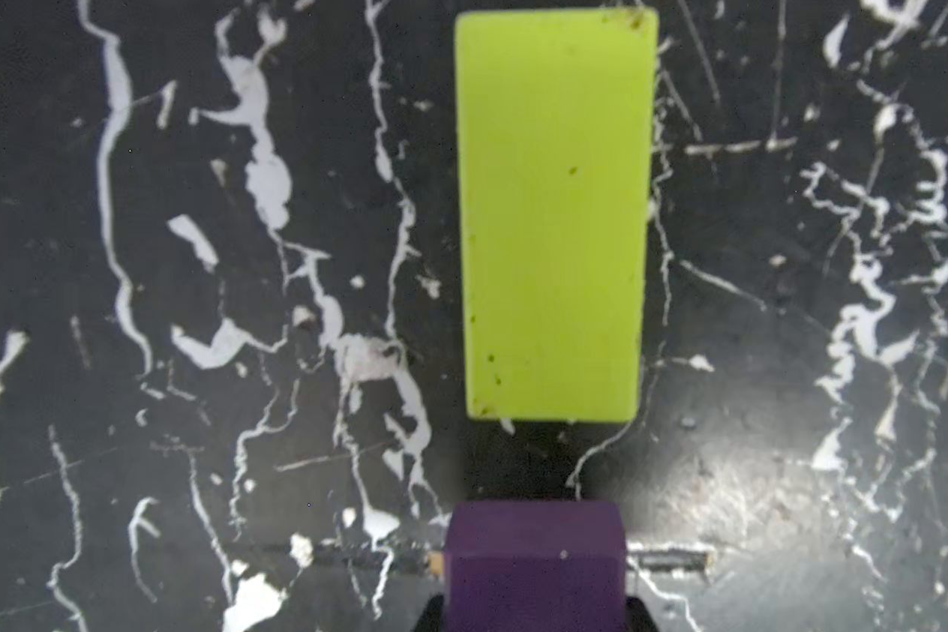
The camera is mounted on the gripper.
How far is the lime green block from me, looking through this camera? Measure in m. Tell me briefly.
The lime green block is at a depth of 0.074 m.

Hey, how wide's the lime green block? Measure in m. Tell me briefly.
The lime green block is roughly 0.029 m across.

